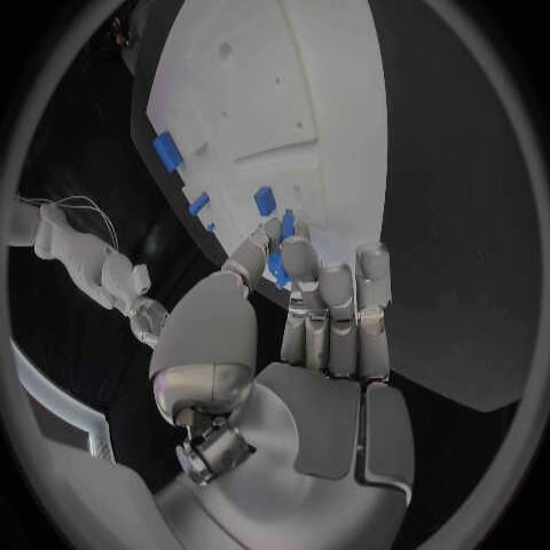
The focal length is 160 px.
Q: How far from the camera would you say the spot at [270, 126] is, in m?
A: 0.109
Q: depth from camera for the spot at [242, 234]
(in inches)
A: 11.7
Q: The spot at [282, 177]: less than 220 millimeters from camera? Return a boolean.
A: true
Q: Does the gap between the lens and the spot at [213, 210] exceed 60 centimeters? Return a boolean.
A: false
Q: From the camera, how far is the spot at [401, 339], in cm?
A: 20.2
